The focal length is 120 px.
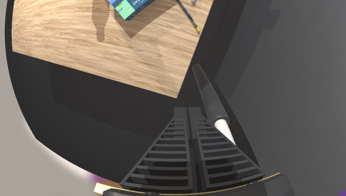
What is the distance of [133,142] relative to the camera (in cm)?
182.7

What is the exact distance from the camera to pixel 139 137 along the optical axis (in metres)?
1.763

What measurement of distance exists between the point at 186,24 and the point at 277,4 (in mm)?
474

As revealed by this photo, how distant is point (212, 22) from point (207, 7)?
0.818m

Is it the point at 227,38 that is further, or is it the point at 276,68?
the point at 227,38

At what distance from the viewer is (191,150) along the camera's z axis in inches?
74.27

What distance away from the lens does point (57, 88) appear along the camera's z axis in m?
1.365

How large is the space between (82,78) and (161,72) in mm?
1428

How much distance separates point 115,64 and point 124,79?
0.068 meters

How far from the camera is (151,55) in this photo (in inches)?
15.15

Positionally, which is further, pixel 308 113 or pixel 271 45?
pixel 271 45

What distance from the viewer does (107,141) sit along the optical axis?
1.890 m

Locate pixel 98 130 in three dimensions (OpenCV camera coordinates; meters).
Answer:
(-1.236, 0.531, 1.749)

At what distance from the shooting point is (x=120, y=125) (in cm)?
165.6

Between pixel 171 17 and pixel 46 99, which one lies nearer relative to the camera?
pixel 171 17

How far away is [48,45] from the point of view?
339mm

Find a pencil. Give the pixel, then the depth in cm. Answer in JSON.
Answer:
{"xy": [188, 15], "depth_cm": 30.9}

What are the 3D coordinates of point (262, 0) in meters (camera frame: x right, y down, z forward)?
(0.486, -0.531, 0.397)
